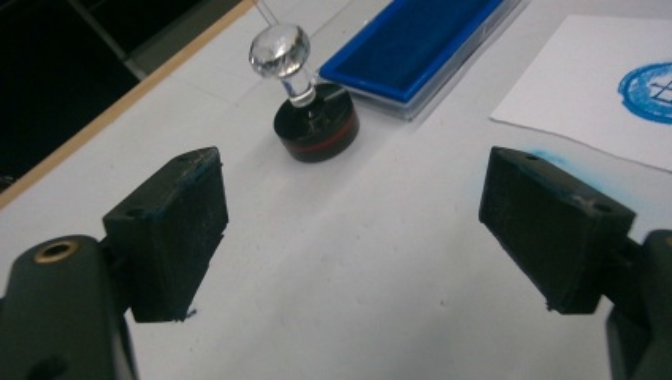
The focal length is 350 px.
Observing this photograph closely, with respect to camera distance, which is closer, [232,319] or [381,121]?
[232,319]

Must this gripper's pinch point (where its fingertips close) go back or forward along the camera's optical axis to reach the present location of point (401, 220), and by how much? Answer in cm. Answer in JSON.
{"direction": "forward", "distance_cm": 6.5}

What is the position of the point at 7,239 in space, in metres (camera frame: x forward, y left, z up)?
(0.294, 0.284, -0.042)

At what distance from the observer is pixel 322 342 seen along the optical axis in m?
0.151

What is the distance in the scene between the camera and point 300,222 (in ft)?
0.640

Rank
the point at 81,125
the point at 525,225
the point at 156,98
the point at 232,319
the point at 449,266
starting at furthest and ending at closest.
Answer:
the point at 81,125 > the point at 156,98 > the point at 232,319 > the point at 449,266 > the point at 525,225

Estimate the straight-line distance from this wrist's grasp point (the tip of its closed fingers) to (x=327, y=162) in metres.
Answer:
0.110

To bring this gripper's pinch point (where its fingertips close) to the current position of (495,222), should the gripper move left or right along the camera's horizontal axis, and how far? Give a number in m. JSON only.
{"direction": "right", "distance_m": 0.041}

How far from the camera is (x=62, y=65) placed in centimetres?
132.6

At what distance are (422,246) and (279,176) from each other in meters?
0.105

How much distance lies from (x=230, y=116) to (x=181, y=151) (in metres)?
0.050

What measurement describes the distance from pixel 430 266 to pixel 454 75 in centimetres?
13.3

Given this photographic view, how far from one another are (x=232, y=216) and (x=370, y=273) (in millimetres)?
101

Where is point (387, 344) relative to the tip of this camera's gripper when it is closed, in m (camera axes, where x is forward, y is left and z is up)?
(0.033, -0.016, -0.068)

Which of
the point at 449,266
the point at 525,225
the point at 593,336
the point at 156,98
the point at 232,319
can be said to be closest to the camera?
the point at 525,225

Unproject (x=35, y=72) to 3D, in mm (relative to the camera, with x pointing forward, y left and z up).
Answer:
(1292, 1138, 449)

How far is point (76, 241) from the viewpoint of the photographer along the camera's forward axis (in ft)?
0.220

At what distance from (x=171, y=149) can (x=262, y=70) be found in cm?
15.1

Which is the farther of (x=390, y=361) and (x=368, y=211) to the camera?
(x=368, y=211)

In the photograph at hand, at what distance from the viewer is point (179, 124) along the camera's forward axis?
313 millimetres

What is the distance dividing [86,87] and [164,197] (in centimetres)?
171.4

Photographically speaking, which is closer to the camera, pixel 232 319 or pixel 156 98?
pixel 232 319

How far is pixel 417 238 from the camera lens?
16.4cm

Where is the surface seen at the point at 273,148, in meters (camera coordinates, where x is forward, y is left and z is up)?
(0.244, 0.045, 0.030)

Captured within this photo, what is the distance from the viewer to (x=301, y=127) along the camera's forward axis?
0.683ft

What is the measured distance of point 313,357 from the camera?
148mm

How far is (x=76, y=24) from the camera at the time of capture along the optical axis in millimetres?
1288
